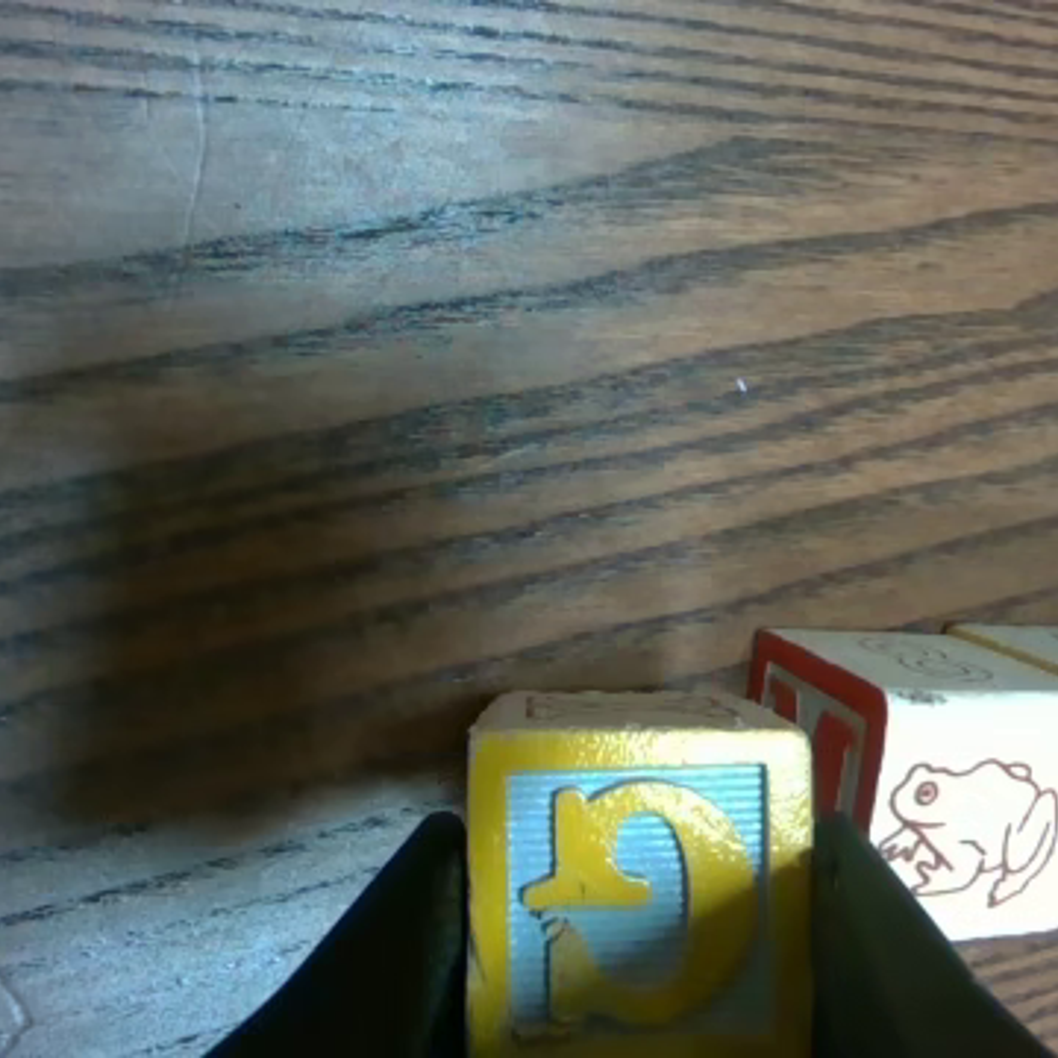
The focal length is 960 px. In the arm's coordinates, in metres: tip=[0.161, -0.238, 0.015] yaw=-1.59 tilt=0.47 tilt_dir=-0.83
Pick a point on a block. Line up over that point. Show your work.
Block: at (639, 792)
Where the gripper would land: (609, 868)
Error right in the image ≈ -0.003 m
Error up in the image ≈ 0.014 m
Image right, in the arm's axes = (cos(yaw), sin(yaw)) = (cos(-1.59), sin(-1.59)) = (-0.019, -1.000)
Image up, in the arm's axes = (-sin(yaw), cos(yaw)) = (1.000, -0.019)
Move = error right · image right + error up · image up = -0.003 · (-0.019, -1.000) + 0.014 · (1.000, -0.019) = (0.014, 0.003) m
Target = tip + move = (0.161, -0.238) + (0.014, 0.003) = (0.175, -0.235) m
Distance to move = √(0.014² + 0.003²) = 0.014 m
Lined up already (within 0.02 m)? 0.014 < 0.02, so yes
